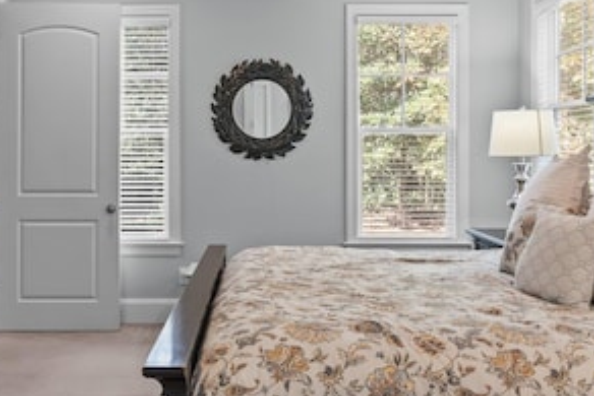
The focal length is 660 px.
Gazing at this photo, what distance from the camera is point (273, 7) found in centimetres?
480

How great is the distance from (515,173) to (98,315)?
3.17 meters

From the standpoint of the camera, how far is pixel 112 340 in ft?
14.6

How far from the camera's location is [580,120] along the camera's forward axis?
4.15m

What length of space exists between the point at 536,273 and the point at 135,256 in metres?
3.28

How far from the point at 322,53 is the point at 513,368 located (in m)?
3.49

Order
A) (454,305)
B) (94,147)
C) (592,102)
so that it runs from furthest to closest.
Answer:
(94,147) → (592,102) → (454,305)

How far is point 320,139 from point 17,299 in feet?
8.02

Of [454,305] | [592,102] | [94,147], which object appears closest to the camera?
[454,305]

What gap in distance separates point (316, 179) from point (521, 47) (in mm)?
1785

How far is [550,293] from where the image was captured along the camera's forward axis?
7.32 ft

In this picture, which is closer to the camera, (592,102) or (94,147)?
(592,102)

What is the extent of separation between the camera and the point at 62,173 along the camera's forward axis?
455 cm

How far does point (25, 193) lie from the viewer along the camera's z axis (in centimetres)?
454

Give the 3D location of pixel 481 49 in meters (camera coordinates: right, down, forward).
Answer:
(1.36, -1.11, 4.92)

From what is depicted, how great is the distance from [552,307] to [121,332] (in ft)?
10.8

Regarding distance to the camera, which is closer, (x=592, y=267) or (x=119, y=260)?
(x=592, y=267)

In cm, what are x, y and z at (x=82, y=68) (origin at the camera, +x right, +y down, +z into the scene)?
(-151, -92, 451)

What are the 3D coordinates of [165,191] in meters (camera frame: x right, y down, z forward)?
(-0.98, -0.05, 4.88)

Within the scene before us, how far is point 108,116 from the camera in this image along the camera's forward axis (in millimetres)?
4534

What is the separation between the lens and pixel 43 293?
460 centimetres

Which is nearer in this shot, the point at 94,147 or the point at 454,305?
the point at 454,305

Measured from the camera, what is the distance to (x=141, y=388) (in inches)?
140
